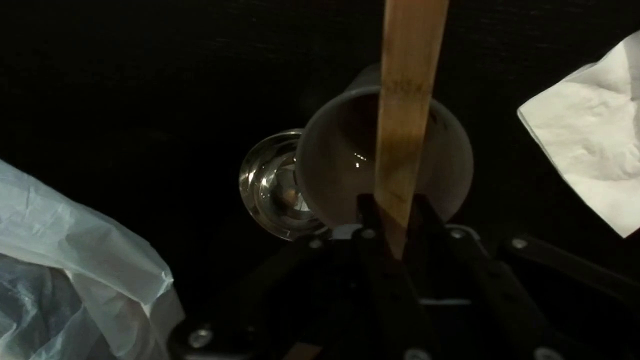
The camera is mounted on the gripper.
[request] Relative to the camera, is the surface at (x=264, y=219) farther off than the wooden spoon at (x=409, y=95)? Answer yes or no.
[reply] Yes
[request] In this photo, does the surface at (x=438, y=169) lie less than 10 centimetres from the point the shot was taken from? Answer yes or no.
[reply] No
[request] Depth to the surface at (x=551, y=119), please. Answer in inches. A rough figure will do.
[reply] About 13 inches
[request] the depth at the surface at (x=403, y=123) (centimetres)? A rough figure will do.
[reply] About 13 centimetres
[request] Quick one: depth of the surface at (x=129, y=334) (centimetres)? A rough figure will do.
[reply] About 21 centimetres
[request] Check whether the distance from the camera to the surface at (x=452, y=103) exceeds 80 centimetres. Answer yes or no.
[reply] No
